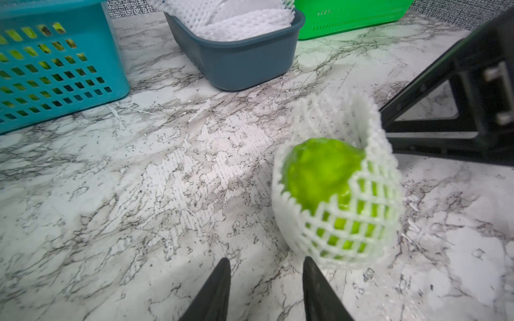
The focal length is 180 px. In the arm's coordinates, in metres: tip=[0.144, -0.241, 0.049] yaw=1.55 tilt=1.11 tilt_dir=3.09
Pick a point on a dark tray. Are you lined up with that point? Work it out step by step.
Dark tray: at (240, 64)
Where the gripper would land if lowered vertically: (260, 276)
Offset right in the picture ≈ -0.026 m
Offset up in the picture ≈ 0.207 m
Picture right, in the arm's axes = (cos(yaw), sin(yaw)) = (cos(1.55), sin(1.55)) = (0.021, 1.000)
Picture up, in the arm's axes = (-sin(yaw), cos(yaw)) = (-1.000, 0.021)
Move = offset right × picture right + offset up × picture up = -0.026 × (0.021, 1.000) + 0.207 × (-1.000, 0.021) = (-0.208, -0.022) m
Goal = tip + move = (0.144, -0.241) + (-0.208, -0.022) = (-0.064, -0.263) m
Distance to move = √((-0.208)² + (-0.022)²) = 0.209 m
Lined up (within 0.02 m)? 0.209 ≥ 0.02, so no
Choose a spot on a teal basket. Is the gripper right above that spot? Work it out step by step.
Teal basket: at (63, 75)
Where the gripper would land if lowered vertically: (260, 276)
Offset right in the picture ≈ -0.208 m
Offset up in the picture ≈ 0.167 m
Picture right, in the arm's axes = (cos(yaw), sin(yaw)) = (cos(1.55), sin(1.55)) = (0.021, 1.000)
Picture up, in the arm's axes = (-sin(yaw), cos(yaw)) = (-1.000, 0.021)
Move = offset right × picture right + offset up × picture up = -0.208 × (0.021, 1.000) + 0.167 × (-1.000, 0.021) = (-0.171, -0.204) m
Goal = tip + move = (0.144, -0.241) + (-0.171, -0.204) = (-0.027, -0.445) m
Distance to move = √((-0.171)² + (-0.204)²) = 0.266 m
Lined up (within 0.02 m)? 0.266 ≥ 0.02, so no
